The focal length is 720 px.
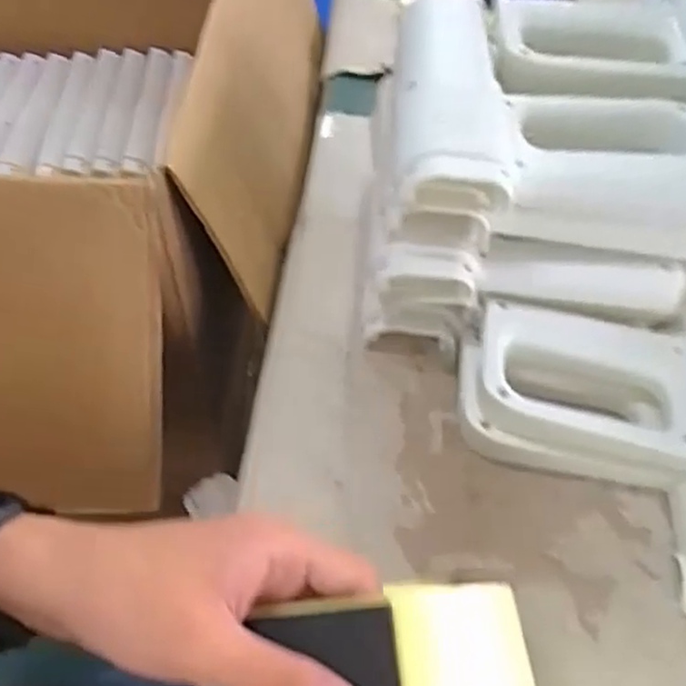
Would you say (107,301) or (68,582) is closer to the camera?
(68,582)

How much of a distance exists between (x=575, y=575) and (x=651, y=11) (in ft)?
1.203

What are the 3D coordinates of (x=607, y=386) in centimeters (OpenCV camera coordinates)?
(16.0, 2.6, 45.0)

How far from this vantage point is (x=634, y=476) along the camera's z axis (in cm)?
42.9

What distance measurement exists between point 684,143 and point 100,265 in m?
0.336

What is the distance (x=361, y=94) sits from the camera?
660mm

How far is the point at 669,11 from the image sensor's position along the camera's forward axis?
485 mm

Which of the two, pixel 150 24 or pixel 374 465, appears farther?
pixel 150 24

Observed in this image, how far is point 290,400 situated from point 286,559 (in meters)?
0.189

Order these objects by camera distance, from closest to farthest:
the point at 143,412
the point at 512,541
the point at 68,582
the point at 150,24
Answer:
1. the point at 68,582
2. the point at 512,541
3. the point at 143,412
4. the point at 150,24

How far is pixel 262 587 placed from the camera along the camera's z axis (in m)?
0.284

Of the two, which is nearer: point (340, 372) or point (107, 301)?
point (107, 301)

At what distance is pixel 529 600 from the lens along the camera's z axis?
0.391 meters

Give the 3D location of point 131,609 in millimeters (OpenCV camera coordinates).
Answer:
(-78, 98, 263)

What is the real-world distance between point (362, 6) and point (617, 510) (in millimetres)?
586

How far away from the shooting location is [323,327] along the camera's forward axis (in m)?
0.498

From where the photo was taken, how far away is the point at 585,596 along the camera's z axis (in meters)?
0.400

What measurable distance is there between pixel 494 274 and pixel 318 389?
0.133m

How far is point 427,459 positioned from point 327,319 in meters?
0.121

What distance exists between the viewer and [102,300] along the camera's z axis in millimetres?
418

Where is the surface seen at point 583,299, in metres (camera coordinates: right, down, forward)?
(0.146, -0.027, 0.447)

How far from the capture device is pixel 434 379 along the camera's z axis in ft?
1.592

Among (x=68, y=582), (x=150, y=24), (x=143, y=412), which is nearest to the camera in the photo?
(x=68, y=582)
